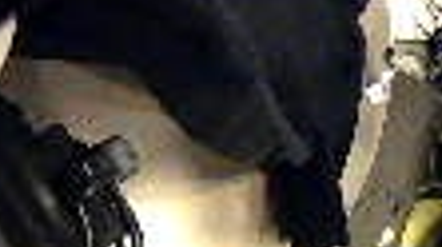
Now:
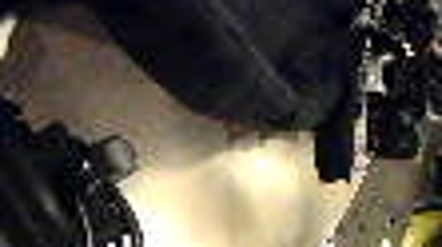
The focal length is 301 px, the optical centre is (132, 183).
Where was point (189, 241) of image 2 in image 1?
out of view
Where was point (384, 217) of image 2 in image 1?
[387, 206]
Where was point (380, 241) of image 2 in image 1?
[383, 229]
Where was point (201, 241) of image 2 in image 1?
out of view
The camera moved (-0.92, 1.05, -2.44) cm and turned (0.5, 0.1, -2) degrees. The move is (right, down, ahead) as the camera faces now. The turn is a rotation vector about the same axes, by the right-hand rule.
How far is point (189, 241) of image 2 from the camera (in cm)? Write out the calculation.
Same point in image 1: out of view, so can't triangulate
Estimated depth ≈ 28.8 cm
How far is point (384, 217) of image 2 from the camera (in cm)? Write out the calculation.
Same point in image 1: (387, 206)
Lens distortion: too large to triangulate
Estimated depth ≈ 174.0 cm
